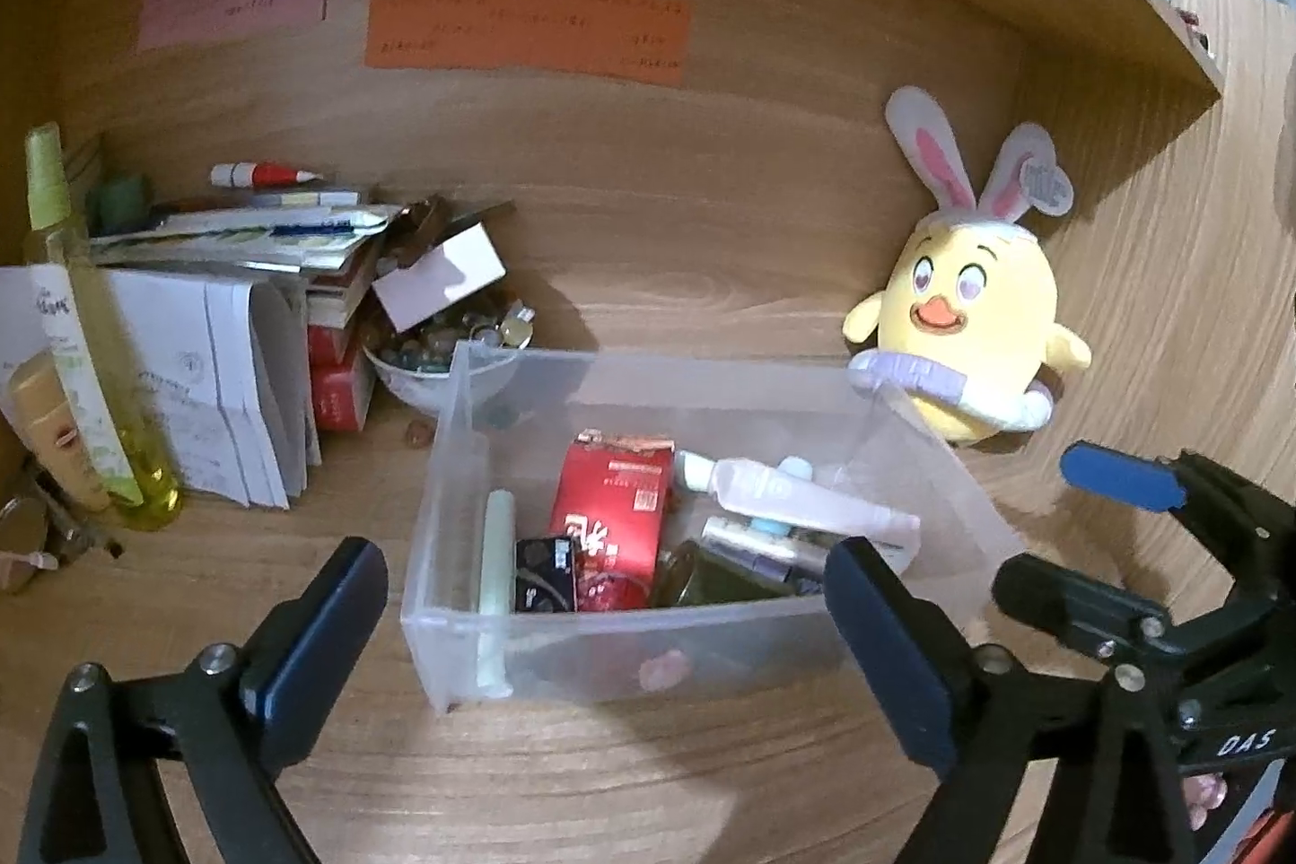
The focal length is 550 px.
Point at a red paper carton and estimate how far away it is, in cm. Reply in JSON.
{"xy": [612, 504], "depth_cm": 26.4}
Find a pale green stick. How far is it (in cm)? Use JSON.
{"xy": [497, 563], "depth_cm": 23.8}
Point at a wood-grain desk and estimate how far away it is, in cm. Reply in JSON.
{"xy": [570, 814], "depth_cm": 16.0}
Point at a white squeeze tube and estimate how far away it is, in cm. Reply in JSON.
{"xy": [795, 495], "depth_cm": 28.1}
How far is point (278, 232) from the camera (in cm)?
23.4
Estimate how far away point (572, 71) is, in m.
0.313
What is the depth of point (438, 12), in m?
0.274
